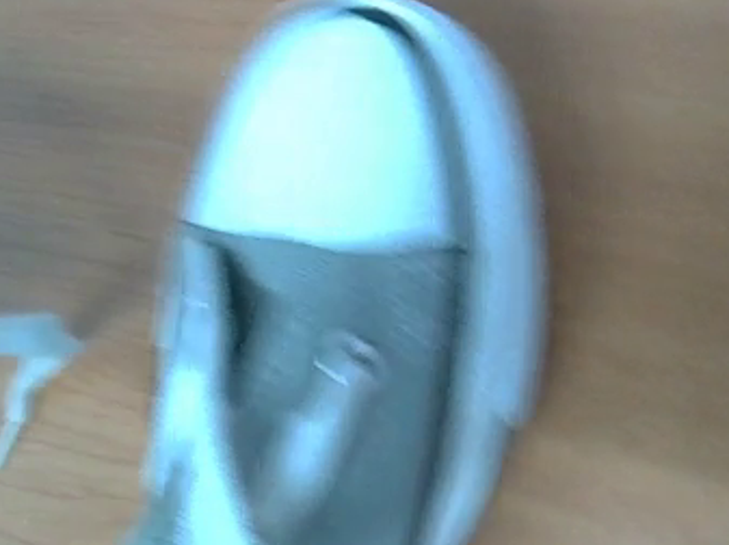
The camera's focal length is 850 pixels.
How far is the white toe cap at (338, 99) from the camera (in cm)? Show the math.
True size ≈ 4.7 cm
Edge pixels: (317, 243), (351, 14)
Apparent size = √((351 - 317)² + (243 - 14)²) = 232 px
Distance = focal length × true size / apparent size = 850 × 4.7 / 232 = 17.2 cm
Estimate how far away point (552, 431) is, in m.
0.180
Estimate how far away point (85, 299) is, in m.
0.248
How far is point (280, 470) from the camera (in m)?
0.148
